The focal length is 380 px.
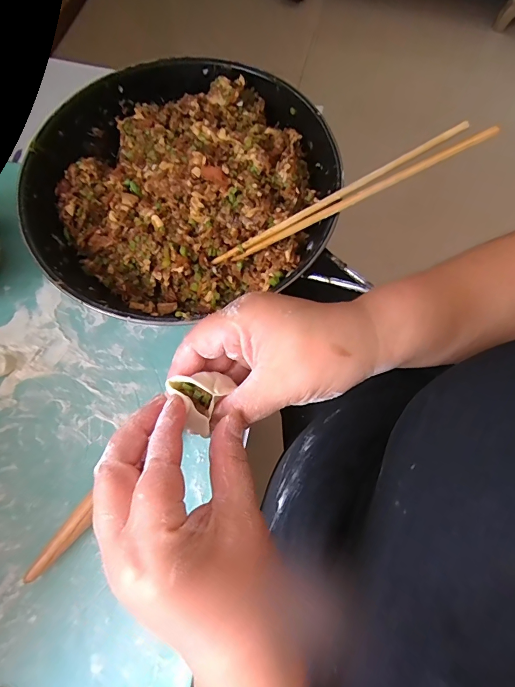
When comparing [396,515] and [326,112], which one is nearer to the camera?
[396,515]

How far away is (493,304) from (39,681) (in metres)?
0.444

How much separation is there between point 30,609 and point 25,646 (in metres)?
0.025

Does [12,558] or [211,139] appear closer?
[12,558]

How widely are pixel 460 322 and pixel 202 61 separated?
15.92 inches

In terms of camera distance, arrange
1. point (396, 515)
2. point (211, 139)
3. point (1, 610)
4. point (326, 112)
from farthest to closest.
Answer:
point (326, 112)
point (211, 139)
point (1, 610)
point (396, 515)

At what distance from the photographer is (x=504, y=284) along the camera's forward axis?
0.823 ft

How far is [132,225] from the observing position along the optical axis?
1.252ft

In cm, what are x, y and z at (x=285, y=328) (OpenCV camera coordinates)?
(1.5, -0.8, 19.7)

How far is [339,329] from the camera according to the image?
0.655ft

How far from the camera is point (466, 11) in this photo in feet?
5.041

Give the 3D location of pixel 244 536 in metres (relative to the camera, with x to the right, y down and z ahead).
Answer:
(-0.006, 0.083, 0.164)

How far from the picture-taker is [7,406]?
383mm

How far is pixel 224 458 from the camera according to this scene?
0.186 m

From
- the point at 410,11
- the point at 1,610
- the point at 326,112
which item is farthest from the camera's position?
the point at 326,112

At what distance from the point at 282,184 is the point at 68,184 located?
0.737 ft

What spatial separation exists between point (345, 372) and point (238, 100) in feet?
1.182

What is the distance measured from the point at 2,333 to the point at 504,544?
46.2 cm

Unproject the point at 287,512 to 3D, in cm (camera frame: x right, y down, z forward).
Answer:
(2.5, 13.9, 31.3)

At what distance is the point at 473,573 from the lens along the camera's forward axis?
0.148 metres

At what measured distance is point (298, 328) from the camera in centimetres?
19.6

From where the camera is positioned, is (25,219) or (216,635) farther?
(25,219)

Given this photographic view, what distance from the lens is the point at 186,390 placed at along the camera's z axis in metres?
0.208
